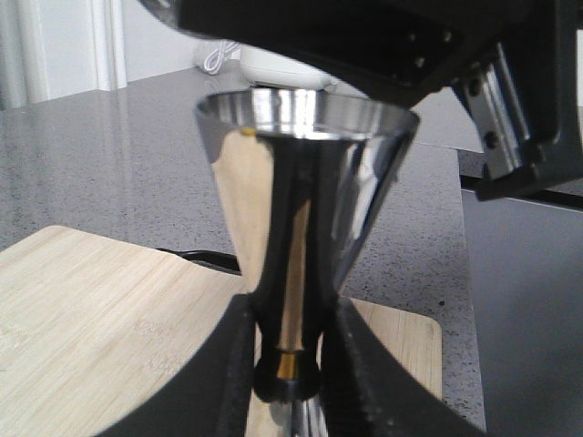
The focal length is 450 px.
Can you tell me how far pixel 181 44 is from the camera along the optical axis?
1.04m

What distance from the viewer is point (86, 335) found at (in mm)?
233

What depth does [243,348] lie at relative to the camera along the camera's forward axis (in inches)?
3.37

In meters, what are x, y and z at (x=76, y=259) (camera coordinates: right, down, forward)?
(-0.140, 0.038, 0.294)

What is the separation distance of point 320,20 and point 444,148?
60.0 cm

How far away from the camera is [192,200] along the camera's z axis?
1.420 feet

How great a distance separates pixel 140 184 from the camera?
18.02 inches

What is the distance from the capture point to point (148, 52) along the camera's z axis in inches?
36.66

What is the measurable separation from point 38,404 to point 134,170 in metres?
0.32

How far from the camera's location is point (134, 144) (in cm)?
56.6

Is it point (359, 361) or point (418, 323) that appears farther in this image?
point (418, 323)

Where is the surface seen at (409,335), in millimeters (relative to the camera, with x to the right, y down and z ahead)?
(65, 76, 252)

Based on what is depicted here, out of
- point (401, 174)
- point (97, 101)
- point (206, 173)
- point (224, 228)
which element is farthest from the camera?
point (97, 101)

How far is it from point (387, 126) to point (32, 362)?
20.5 cm

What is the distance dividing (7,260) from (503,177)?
291 millimetres

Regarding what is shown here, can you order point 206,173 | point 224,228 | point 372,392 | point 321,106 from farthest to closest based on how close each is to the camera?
1. point 206,173
2. point 224,228
3. point 321,106
4. point 372,392

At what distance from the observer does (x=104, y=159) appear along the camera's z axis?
509 mm

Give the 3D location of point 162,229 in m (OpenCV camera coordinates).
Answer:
(-0.109, 0.025, 0.377)

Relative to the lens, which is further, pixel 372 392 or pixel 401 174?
pixel 401 174

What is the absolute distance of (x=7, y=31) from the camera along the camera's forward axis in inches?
25.13

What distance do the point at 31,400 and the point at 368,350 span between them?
17.8 cm

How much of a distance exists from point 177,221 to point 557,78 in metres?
0.33

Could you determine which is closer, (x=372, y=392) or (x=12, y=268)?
(x=372, y=392)
